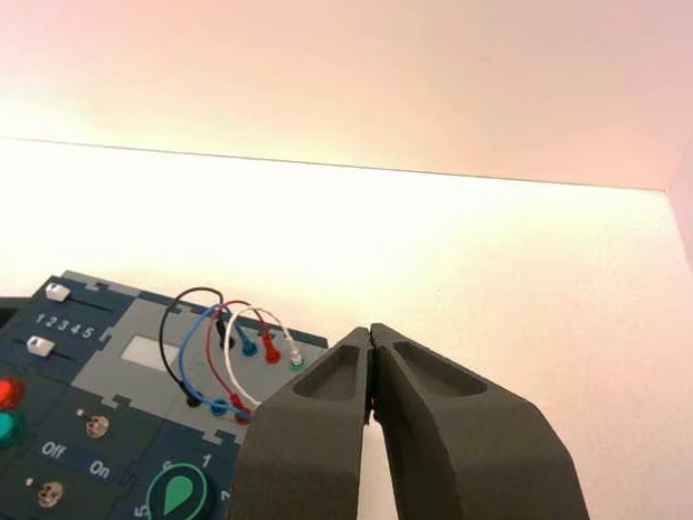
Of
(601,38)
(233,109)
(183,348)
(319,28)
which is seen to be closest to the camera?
(183,348)

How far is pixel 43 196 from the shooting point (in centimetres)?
72.8

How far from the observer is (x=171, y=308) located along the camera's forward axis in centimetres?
43.8

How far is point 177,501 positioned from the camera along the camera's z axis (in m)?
0.321

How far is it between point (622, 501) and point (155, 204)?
2.146 ft

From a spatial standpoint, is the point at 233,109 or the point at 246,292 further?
the point at 233,109

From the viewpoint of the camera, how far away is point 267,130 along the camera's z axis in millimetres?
703

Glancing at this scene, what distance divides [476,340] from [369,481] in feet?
0.601

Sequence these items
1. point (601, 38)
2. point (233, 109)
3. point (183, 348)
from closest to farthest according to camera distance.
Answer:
point (183, 348)
point (601, 38)
point (233, 109)

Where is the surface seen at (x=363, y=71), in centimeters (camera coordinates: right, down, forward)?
(2.2, -23.9, 60.1)

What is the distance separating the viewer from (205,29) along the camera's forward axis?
0.610 m

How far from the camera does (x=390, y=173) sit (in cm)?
70.1

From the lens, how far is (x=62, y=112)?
0.774 meters

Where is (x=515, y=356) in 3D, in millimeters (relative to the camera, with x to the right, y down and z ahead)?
(173, 98, 487)

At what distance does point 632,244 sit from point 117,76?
2.419 feet

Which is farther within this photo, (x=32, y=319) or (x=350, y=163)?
(x=350, y=163)

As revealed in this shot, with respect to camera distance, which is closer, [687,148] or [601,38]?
[601,38]

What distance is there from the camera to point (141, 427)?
1.232ft

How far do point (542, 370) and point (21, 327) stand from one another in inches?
20.07

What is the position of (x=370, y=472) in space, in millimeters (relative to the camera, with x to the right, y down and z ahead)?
(21, 187, 416)

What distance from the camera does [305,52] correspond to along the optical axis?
0.600 m

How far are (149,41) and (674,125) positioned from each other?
676 mm

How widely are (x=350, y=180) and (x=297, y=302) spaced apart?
0.228 meters
